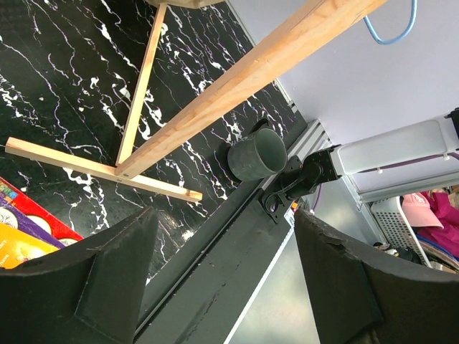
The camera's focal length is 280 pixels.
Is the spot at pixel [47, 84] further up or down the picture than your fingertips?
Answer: Up.
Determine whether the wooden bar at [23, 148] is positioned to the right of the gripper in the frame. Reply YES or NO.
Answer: NO.
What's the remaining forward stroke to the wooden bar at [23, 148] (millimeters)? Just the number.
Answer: 151
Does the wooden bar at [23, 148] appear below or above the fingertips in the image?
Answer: Above.
